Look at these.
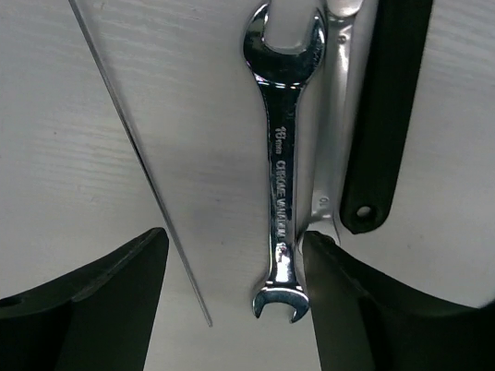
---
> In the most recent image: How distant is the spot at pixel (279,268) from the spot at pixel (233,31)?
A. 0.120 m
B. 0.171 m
A
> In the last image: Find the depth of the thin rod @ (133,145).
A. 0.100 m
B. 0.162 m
B
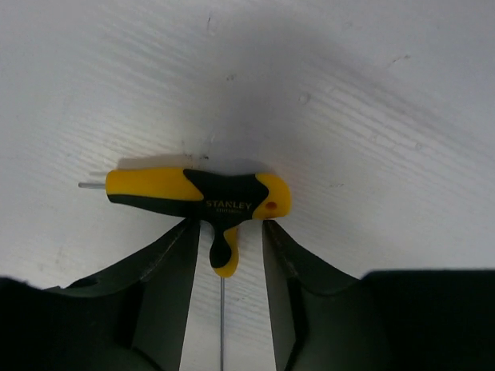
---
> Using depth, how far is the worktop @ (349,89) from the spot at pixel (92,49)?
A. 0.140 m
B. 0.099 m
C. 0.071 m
B
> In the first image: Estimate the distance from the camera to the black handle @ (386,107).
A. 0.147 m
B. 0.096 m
A
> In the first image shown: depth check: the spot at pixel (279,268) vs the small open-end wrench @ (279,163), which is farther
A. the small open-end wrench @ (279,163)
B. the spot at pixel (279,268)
B
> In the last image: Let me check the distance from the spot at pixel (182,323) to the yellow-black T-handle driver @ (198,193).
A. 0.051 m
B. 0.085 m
A
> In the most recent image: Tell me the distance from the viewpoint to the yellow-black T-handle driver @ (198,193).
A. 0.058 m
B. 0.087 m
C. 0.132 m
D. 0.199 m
C
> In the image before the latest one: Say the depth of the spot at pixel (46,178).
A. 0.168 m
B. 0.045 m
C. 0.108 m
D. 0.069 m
A
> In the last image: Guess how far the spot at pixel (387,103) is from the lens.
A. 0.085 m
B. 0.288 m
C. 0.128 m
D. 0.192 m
C
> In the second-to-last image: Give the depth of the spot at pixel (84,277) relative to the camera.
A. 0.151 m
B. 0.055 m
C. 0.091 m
C
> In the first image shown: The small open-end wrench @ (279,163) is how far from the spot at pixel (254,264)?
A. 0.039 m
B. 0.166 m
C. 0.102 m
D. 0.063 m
D
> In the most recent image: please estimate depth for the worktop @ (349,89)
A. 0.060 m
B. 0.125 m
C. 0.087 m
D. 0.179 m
B
